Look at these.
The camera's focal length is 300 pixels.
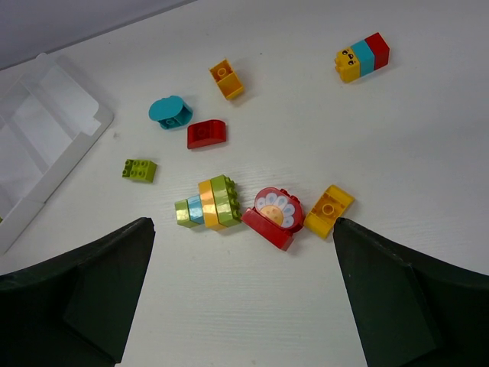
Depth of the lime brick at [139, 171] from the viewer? 464 millimetres.
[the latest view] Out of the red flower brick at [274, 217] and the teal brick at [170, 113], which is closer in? The red flower brick.
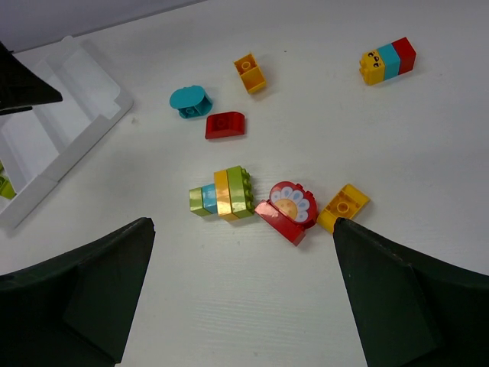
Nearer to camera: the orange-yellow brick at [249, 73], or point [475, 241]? Point [475, 241].
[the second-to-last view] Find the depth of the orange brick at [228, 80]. 435 millimetres.
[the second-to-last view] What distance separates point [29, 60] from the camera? 734 millimetres.
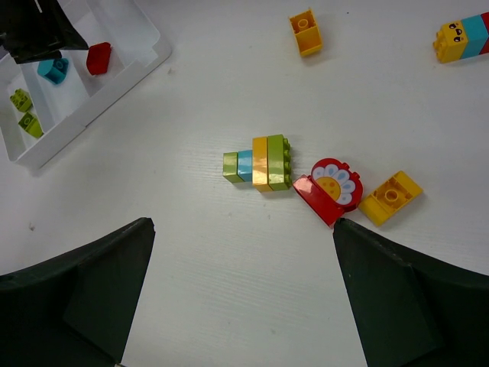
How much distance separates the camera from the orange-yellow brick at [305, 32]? 388 millimetres.
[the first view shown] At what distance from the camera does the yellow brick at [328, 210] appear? 357 millimetres.
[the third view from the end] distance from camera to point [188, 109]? 481 millimetres.
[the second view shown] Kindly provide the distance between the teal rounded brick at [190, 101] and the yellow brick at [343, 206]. 279 millimetres.
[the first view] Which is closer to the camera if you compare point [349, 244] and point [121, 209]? Point [349, 244].
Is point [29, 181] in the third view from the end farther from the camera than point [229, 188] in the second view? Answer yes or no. Yes.
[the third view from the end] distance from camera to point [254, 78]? 467 millimetres.
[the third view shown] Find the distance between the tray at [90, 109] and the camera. 507 millimetres.
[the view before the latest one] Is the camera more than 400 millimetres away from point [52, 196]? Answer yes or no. Yes.
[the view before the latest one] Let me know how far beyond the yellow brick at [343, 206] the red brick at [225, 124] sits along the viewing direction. 91 millimetres.
